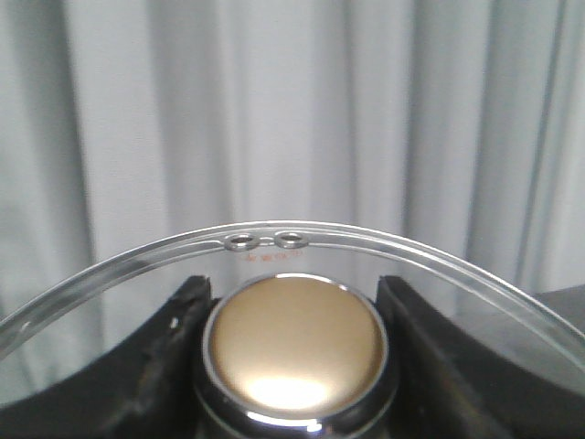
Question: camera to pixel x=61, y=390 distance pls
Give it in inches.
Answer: Roughly 2.5 in from the viewpoint.

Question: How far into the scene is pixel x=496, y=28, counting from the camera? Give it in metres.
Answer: Roughly 0.592 m.

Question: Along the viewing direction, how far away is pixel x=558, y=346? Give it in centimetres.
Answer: Maybe 18.6 cm.

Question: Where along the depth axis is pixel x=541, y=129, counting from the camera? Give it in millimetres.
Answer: It's 658 mm away.

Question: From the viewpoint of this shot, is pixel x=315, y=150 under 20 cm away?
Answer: Nope

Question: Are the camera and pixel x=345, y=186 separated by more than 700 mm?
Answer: Nope

